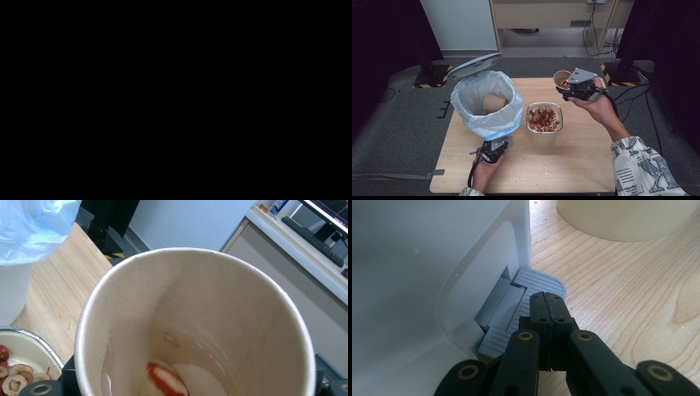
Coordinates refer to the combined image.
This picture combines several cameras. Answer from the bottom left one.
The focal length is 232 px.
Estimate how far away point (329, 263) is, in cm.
123.6
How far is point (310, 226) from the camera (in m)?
1.599
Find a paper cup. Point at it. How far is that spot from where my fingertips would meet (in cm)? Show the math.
Where the fingertips would meet: pixel (179, 346), depth ≈ 11.2 cm
Paper cup: pixel (194, 352), depth ≈ 14.2 cm
Ahead = object depth − fingertip depth = 14.2 − 11.2 = 3.0 cm
Right of the fingertips ≈ 1.2 cm
Down from the fingertips ≈ 0.6 cm
Distance = √(ahead² + right² + down²) = √(3.0² + 1.2² + 0.6²) = 3.3 cm
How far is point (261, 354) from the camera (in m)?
0.097
